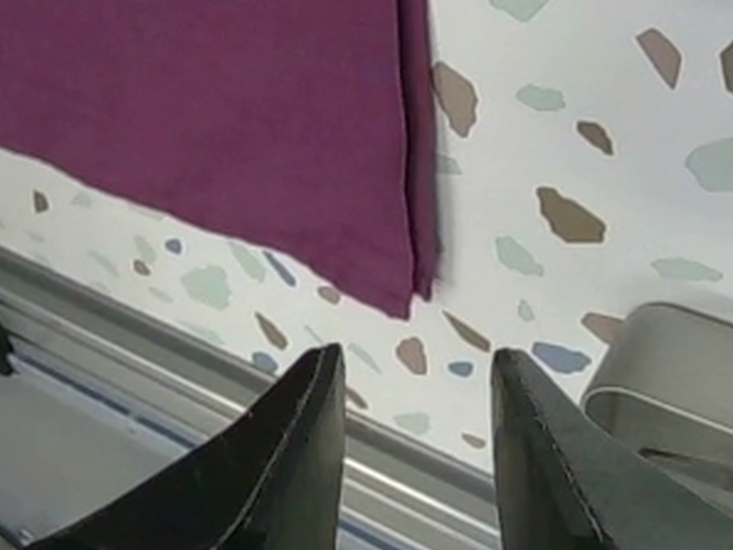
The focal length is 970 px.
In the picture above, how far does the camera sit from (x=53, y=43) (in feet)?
0.99

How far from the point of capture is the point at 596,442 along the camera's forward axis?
100 mm

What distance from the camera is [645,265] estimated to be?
23.2 cm

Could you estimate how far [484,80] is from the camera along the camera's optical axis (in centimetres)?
21.9

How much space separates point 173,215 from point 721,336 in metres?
0.18

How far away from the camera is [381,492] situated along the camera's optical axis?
1.352 ft

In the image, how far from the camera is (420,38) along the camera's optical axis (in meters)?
0.22

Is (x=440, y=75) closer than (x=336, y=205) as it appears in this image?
Yes

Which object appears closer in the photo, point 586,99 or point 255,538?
point 255,538

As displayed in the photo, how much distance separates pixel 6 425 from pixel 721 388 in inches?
22.12

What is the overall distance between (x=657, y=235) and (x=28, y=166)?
0.844 ft

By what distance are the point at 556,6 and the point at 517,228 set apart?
70mm

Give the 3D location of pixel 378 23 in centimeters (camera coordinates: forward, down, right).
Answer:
(22.0, -5.7, 0.3)

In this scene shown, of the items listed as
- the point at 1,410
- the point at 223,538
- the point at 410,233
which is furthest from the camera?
the point at 1,410

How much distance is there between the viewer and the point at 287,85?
0.25m

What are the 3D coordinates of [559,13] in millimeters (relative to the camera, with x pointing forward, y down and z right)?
(195, -53, 39)

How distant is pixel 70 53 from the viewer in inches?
11.83

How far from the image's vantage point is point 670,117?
197 millimetres

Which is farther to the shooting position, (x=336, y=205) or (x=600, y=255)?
(x=336, y=205)

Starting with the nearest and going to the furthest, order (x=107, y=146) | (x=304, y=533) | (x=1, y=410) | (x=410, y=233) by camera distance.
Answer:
(x=304, y=533) → (x=410, y=233) → (x=107, y=146) → (x=1, y=410)

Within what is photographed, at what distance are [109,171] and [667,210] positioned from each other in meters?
0.20

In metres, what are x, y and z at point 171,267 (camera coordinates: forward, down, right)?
(0.375, -0.003, -0.074)

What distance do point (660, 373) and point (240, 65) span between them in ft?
0.44
